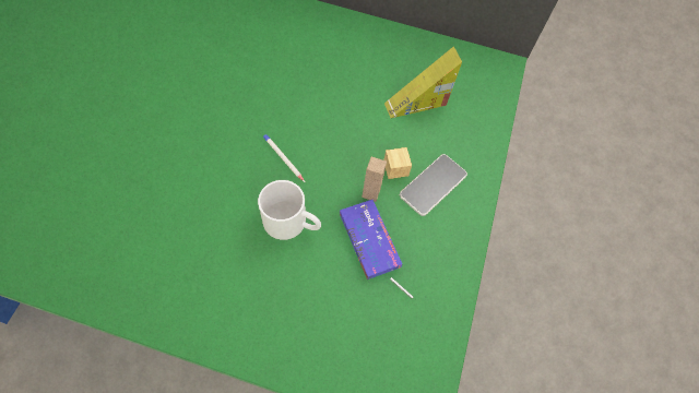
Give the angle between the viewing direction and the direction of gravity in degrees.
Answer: 27 deg.
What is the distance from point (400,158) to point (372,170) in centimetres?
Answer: 11.6 cm.
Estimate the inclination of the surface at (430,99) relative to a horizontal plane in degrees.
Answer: 90 deg.
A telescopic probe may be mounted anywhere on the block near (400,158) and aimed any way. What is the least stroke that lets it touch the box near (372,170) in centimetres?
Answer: 3.1 cm.
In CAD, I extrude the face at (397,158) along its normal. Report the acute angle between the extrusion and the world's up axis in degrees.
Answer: 0 deg.
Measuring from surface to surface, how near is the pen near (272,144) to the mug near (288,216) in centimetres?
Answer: 4.8 cm.
